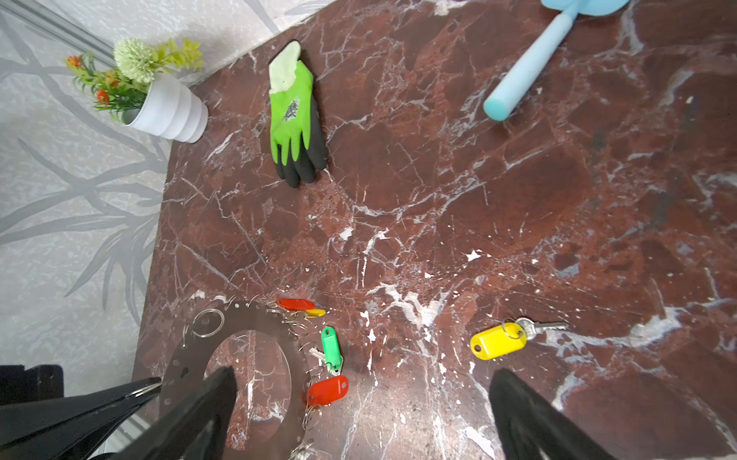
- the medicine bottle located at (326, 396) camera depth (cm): Can't see any medicine bottle.
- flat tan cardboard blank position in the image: Flat tan cardboard blank not visible.
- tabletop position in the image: (438, 191)
